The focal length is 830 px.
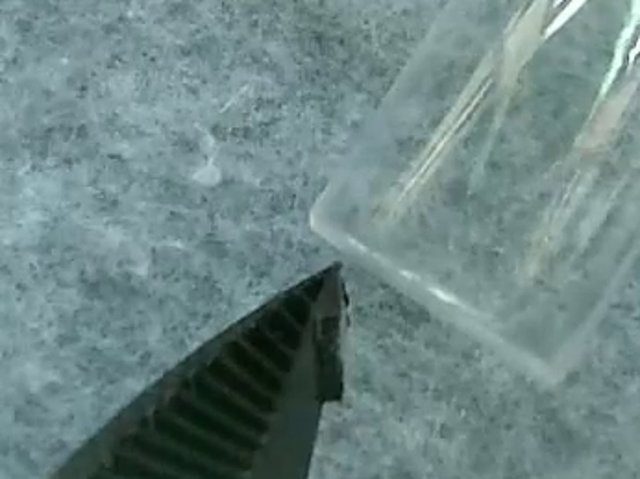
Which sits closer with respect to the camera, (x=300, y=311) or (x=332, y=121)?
(x=300, y=311)

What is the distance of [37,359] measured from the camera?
143 millimetres

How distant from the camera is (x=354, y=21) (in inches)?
5.55

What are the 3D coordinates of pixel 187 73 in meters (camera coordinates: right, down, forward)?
(-0.023, -0.029, 0.144)

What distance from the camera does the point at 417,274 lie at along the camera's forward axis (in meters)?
0.138

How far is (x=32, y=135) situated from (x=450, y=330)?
79 millimetres

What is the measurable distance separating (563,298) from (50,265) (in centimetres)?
8.5

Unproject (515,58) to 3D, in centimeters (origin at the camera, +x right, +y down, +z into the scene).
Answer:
(3.3, -3.0, 13.7)

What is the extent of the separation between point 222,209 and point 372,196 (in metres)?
0.025

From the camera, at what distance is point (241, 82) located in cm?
14.3

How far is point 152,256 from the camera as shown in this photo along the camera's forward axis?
0.143 metres

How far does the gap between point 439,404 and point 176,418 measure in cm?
5.7

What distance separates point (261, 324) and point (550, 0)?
7.4cm

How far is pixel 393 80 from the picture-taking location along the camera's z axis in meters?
0.140

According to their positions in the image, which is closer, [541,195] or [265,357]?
[265,357]

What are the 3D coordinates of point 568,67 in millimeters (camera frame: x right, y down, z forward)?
(42, -29, 136)

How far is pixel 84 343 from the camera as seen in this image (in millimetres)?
143

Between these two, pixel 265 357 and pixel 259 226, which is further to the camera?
pixel 259 226

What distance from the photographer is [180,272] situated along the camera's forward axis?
14.2cm

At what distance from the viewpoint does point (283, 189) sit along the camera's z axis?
0.463 ft

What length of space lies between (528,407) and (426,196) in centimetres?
3.7
